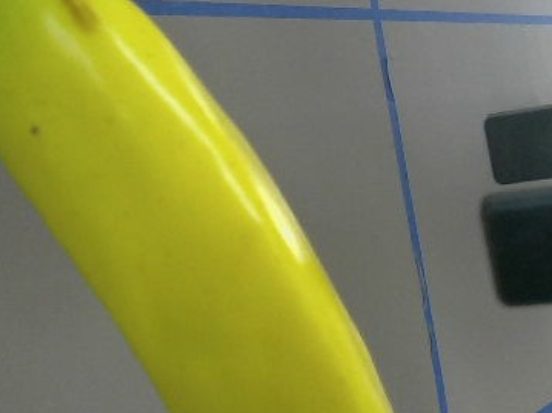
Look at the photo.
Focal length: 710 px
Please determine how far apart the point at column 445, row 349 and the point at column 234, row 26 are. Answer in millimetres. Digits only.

332

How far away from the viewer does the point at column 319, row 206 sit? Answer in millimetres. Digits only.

540

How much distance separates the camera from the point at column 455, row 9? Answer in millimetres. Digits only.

678

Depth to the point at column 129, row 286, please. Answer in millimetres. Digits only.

119

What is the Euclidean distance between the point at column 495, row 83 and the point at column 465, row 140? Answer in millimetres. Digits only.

88

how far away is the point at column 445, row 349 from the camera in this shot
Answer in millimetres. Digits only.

627

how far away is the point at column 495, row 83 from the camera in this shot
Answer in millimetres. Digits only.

716

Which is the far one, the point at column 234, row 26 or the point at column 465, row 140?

point at column 465, row 140

